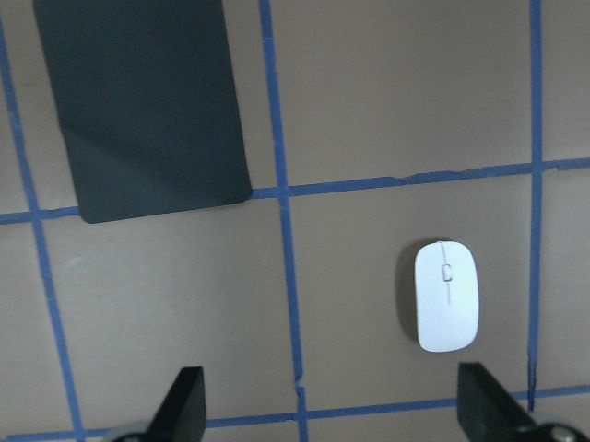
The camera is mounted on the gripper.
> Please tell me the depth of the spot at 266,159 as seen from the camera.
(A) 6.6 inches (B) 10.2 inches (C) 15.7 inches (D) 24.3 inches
C
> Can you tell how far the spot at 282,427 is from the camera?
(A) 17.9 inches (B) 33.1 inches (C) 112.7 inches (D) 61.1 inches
A
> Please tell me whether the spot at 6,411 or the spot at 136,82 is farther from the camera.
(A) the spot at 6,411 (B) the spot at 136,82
A
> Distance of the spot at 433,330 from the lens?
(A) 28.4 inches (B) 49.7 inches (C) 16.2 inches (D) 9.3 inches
C
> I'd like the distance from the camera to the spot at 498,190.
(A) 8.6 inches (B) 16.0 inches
B
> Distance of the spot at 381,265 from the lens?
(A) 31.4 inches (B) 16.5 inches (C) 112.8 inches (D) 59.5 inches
B
